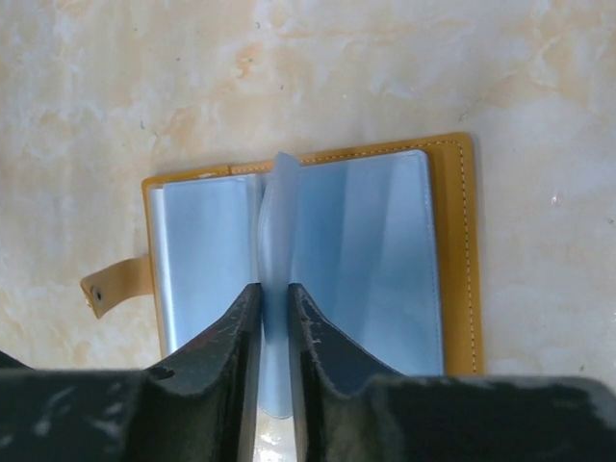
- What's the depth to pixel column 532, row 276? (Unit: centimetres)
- 14.3 cm
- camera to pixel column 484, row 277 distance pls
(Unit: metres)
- 0.150 m
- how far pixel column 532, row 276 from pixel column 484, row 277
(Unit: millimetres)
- 15 mm
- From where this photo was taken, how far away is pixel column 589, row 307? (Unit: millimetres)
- 137 mm
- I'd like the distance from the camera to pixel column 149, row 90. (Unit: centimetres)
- 21.4 cm
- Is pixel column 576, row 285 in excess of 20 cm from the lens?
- no
